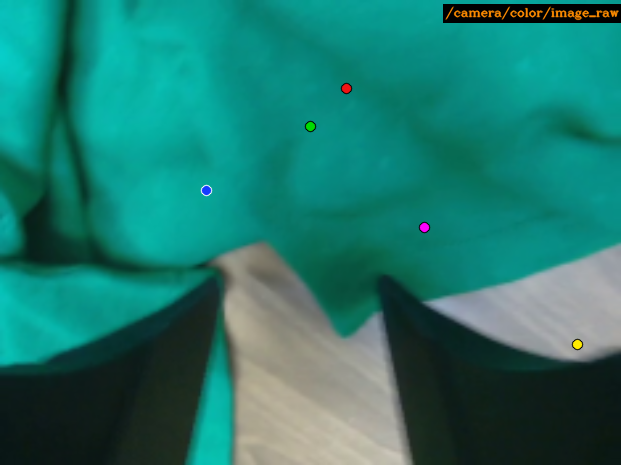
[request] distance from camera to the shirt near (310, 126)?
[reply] Approximately 131 mm
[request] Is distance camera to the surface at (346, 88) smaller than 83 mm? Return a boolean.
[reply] False
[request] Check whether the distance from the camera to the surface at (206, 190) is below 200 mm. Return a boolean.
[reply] True
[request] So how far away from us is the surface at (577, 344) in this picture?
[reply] Approximately 144 mm
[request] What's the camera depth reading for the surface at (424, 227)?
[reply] Approximately 134 mm
